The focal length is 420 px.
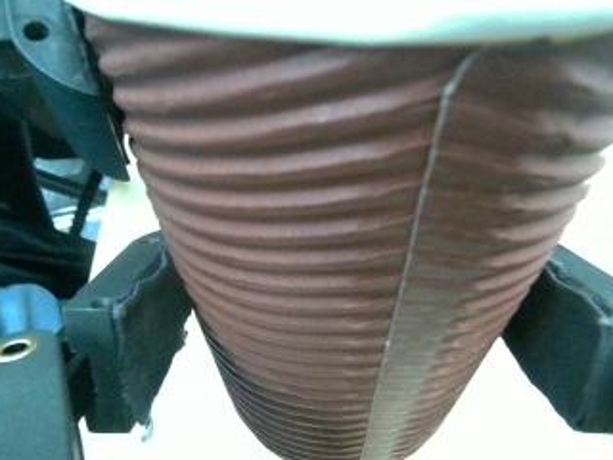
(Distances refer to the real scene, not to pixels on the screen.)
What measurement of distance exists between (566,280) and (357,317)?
4.3cm

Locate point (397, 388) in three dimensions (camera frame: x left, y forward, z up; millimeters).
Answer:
(-15, 69, -26)

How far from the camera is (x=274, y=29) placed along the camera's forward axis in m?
0.037

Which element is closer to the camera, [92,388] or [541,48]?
[541,48]

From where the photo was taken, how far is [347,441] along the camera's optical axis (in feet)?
0.256

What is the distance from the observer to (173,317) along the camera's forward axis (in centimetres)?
8.2

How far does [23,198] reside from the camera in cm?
37.8

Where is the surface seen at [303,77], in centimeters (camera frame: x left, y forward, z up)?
(0.0, 3.8, 1.4)

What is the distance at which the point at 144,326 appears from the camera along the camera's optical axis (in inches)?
2.78

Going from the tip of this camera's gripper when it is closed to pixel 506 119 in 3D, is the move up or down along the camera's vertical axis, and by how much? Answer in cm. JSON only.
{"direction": "up", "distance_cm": 1.7}

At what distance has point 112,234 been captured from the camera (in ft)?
0.934

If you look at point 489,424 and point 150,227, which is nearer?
point 489,424

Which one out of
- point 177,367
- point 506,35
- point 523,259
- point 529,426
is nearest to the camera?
point 506,35

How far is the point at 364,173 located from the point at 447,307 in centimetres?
2.6

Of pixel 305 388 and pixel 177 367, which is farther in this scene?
pixel 177 367

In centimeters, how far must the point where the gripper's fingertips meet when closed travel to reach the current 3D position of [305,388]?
4.9

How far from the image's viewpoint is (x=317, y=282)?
53 millimetres

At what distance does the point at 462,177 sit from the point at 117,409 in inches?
2.48

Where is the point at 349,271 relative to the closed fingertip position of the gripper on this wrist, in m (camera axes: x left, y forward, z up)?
(0.003, -0.061, 0.001)

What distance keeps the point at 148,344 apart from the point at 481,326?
0.056m

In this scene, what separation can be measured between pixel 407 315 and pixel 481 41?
0.116 feet

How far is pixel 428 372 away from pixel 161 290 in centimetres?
4.9

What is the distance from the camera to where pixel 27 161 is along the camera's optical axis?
36.9 cm

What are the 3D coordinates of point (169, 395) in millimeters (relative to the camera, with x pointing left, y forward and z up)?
(67, 201, -81)

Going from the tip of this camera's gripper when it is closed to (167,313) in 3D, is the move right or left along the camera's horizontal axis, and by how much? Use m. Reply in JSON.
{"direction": "left", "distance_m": 0.034}

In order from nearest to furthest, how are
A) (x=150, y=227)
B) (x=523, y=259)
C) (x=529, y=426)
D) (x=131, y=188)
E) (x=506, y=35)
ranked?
(x=506, y=35), (x=523, y=259), (x=529, y=426), (x=150, y=227), (x=131, y=188)

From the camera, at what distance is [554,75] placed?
40 mm
